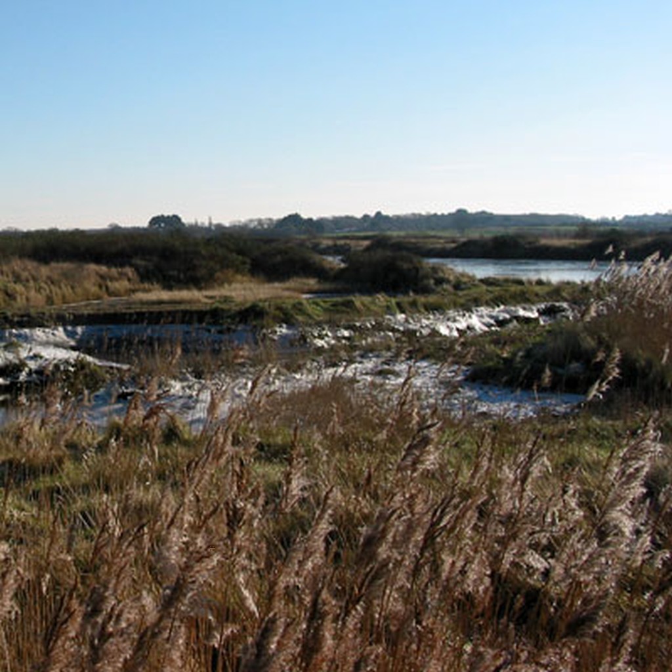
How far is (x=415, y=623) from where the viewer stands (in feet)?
7.39

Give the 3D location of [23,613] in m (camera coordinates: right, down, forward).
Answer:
(-1.04, 0.92, 2.85)

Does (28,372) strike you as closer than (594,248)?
Yes

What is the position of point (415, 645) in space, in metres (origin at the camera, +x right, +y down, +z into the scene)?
(0.22, 0.87, 2.41)

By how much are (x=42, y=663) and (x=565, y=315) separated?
76.4ft

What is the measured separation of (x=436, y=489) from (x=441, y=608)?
1829mm

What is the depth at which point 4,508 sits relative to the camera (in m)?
2.84

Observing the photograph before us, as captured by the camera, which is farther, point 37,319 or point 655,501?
point 37,319

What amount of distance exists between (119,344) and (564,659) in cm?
1595

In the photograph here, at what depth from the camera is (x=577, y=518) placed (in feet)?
9.83

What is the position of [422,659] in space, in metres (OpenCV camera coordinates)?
(0.23, 0.86, 2.28)

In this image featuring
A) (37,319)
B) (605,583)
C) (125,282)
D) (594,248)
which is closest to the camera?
(605,583)

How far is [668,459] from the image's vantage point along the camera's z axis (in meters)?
5.72

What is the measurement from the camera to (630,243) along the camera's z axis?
5381 cm

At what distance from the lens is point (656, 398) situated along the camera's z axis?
9523 millimetres

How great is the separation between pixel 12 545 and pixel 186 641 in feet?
3.50

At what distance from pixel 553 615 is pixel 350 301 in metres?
20.4

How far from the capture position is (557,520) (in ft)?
11.1

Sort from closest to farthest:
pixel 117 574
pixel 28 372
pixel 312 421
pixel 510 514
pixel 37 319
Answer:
pixel 117 574 → pixel 510 514 → pixel 312 421 → pixel 28 372 → pixel 37 319

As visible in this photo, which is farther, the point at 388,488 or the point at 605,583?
the point at 388,488

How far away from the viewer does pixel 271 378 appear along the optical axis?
880 centimetres

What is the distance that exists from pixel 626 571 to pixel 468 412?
3.13 metres

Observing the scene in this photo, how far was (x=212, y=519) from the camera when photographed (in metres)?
2.64
